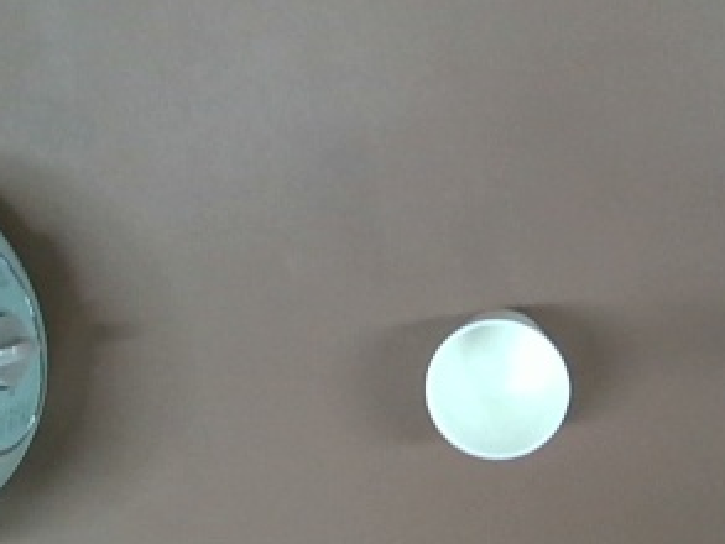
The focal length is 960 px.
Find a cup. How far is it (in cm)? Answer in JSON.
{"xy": [496, 379], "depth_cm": 50.8}
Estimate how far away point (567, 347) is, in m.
0.592
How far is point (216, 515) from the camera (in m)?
0.620
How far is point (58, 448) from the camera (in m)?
0.615
